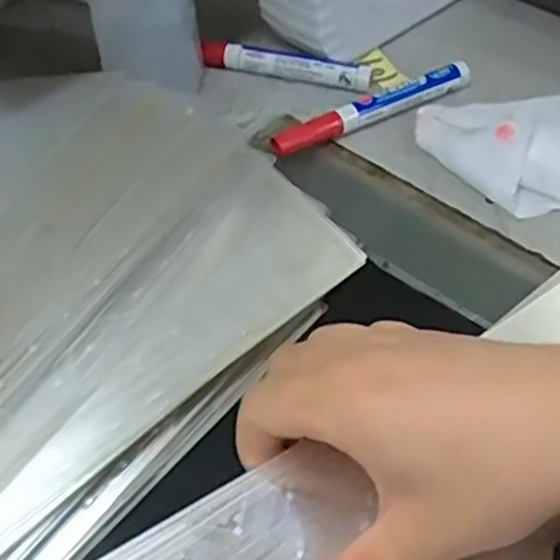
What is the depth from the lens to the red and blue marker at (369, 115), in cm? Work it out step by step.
Edges: (272, 148), (470, 71)
Real size across the line of sight ≈ 13.0 cm
Size in the image = √((470 − 272)² + (148 − 71)²) = 212 px
Focal length ≈ 740 px
Depth = focal length × real size / size in the image = 740 × 13.0 / 212 = 45.4 cm
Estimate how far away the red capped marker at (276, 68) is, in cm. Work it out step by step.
Edges: (201, 51), (371, 80)
Real size across the line of sight ≈ 11.1 cm
Size in the image = √((371 − 201)² + (80 − 51)²) = 172 px
Depth = focal length × real size / size in the image = 740 × 11.1 / 172 = 47.8 cm
